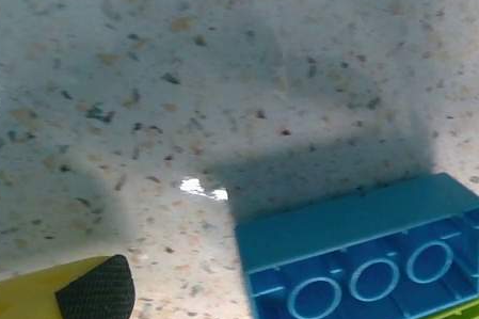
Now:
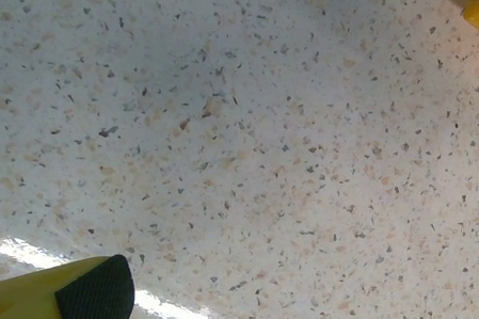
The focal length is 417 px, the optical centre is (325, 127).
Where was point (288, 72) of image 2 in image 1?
out of view
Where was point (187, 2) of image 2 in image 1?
out of view
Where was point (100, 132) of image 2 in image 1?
out of view
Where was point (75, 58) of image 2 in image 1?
out of view
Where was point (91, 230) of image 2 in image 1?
out of view
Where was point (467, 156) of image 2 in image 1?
out of view
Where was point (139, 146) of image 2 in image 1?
out of view
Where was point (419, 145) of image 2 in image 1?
out of view
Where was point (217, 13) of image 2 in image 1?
out of view
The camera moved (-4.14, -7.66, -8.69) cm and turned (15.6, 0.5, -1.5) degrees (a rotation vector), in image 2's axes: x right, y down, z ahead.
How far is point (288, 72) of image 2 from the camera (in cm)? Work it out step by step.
In image 1: out of view, so can't triangulate
Estimated depth ≈ 16.7 cm
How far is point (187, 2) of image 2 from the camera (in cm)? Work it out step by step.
In image 1: out of view, so can't triangulate
Estimated depth ≈ 15.3 cm
